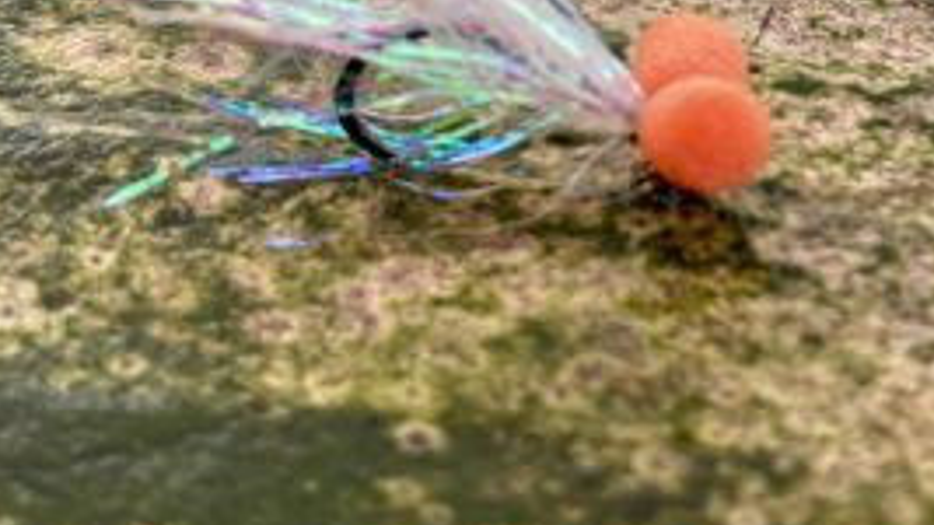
How far from the camera would you say the pair of orange foam eyes near (697, 106) is? [inches] Use a full sentence.

From the lens, the pair of orange foam eyes near (697, 106) is about 6.5 in away.

What distance is the sparkler booby fly near (411, 5) from the camera at? [inches] Use a full sentence.

Looking through the camera, the sparkler booby fly near (411, 5) is about 6.8 in away.

